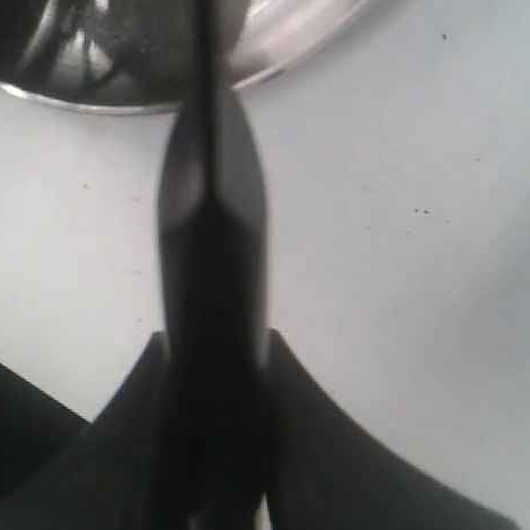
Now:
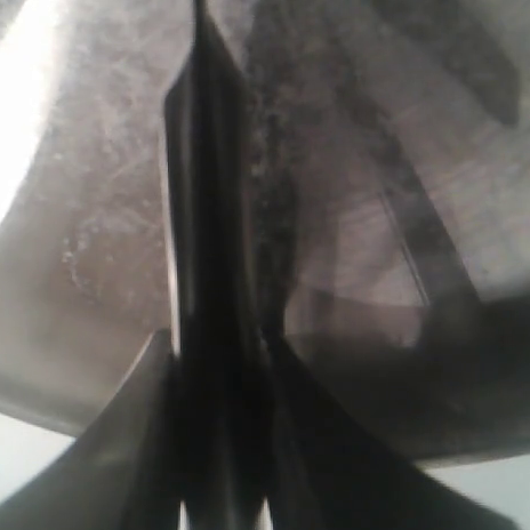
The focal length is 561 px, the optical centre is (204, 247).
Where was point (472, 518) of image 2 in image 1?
on the gripper
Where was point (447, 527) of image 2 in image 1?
on the gripper
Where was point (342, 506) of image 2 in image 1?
on the gripper
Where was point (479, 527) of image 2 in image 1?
on the gripper
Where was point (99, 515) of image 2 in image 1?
on the gripper
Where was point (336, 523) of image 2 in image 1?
on the gripper
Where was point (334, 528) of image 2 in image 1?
on the gripper
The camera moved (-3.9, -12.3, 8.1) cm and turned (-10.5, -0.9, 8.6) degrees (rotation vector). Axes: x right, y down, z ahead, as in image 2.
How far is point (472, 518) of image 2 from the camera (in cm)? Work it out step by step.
Same point in image 1: it moves with the camera, so can't triangulate
Depth by eye ≈ 5.9 cm
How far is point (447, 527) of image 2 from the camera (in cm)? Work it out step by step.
Same point in image 1: it moves with the camera, so can't triangulate
Depth by eye ≈ 5.8 cm
